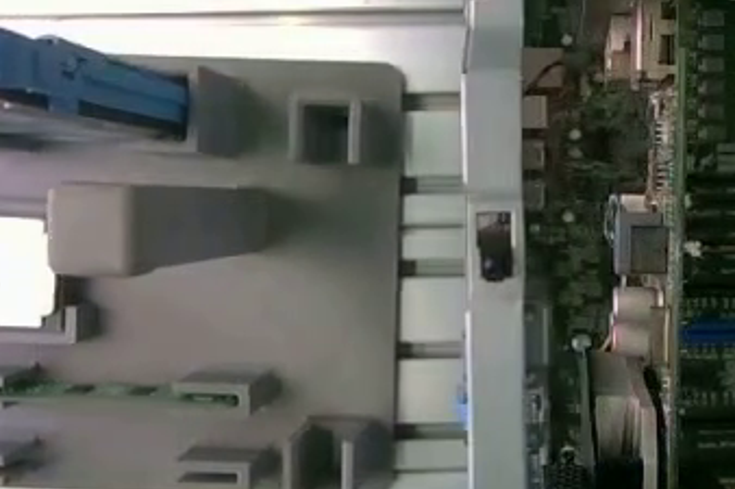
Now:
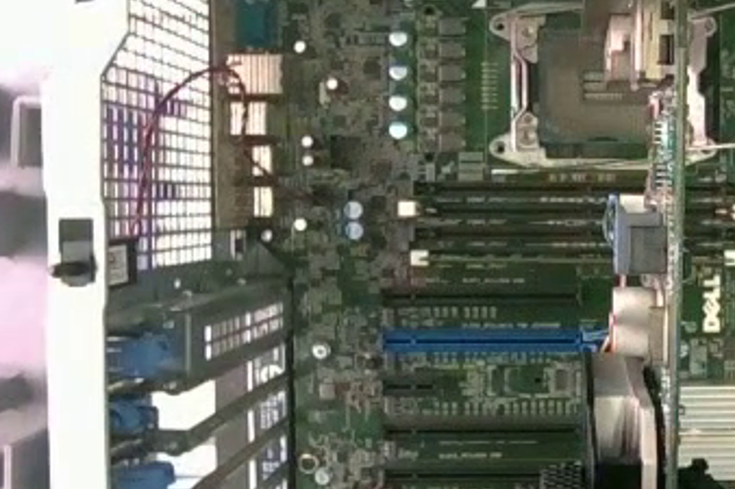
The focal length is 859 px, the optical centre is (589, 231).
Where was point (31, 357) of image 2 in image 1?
[281, 354]
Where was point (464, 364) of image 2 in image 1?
[723, 353]
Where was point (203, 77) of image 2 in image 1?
hidden
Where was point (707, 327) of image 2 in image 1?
out of view
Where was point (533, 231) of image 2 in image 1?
out of view
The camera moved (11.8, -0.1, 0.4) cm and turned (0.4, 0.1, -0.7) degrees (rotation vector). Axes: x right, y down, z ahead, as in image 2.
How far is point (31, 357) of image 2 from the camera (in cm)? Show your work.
Match in image 1: (281, 354)
Lens distortion: too large to triangulate
Depth by eye ≈ 40.5 cm
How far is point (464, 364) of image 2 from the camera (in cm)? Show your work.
Match in image 1: (723, 353)
Lens distortion: small
With the camera's turn undone = (723, 353) rotated by (-0.4, -0.1, 0.7) degrees = (720, 361)
Parallax in x = 720 − 464 = 256 px
Pixels from centre = 720 − 589 = 131 px
Depth = (focal length × move right − pixels from centre × move ahead) / parallax = (859 × 11.8 − 131 × 0.4) / 256 = (10136.2 − 52.4) / 256 = 10083.8 / 256 = 39.4 cm
